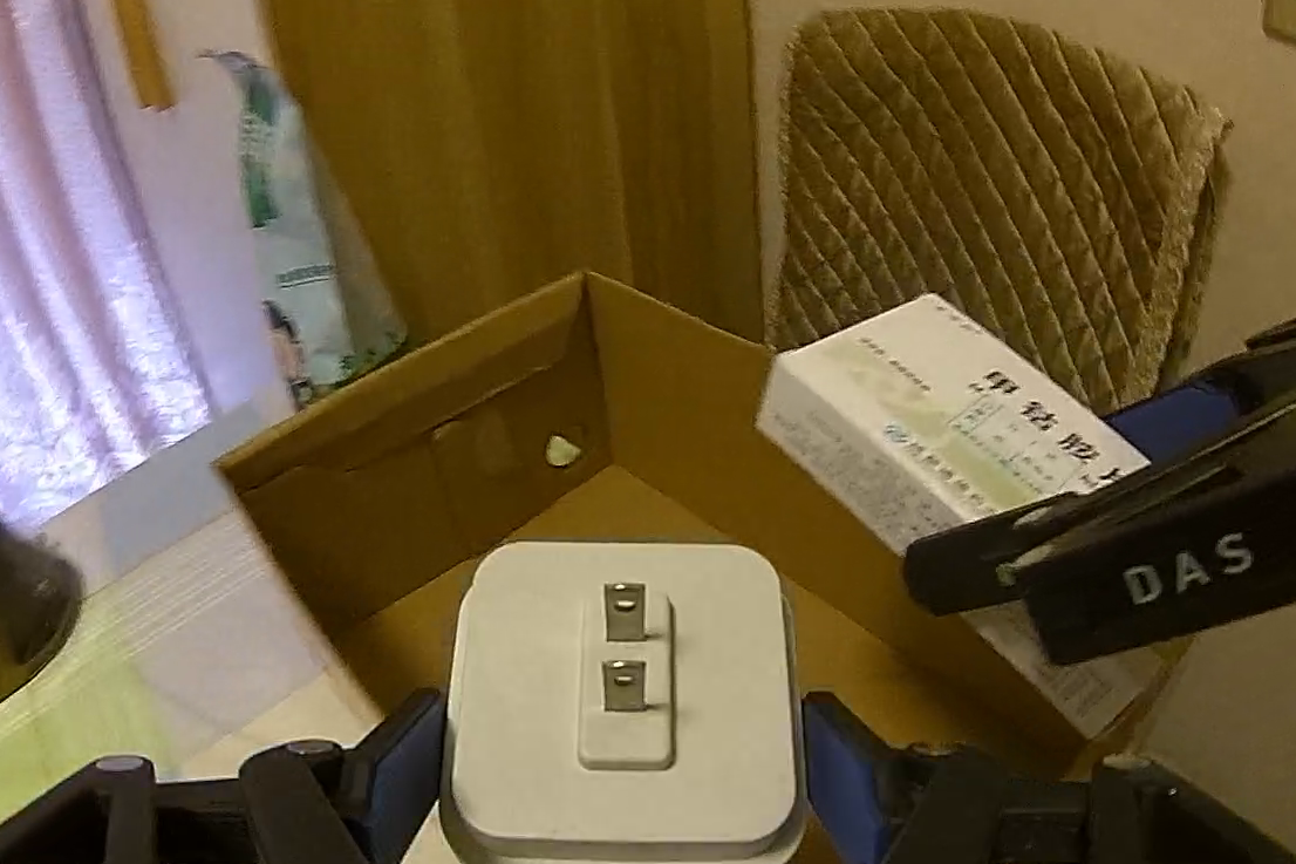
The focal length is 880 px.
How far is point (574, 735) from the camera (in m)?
0.131
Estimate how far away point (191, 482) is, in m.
0.558
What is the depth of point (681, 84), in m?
0.796
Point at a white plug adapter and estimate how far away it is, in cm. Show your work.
Location: (623, 749)
Opposite edges: (447, 718), (796, 721)
Apparent size = √((796 - 447)² + (721 - 718)²) = 349 px
Physical size ≈ 5.5 cm
Depth = focal length · physical size / apparent size = 880 · 5.5 / 349 = 13.9 cm
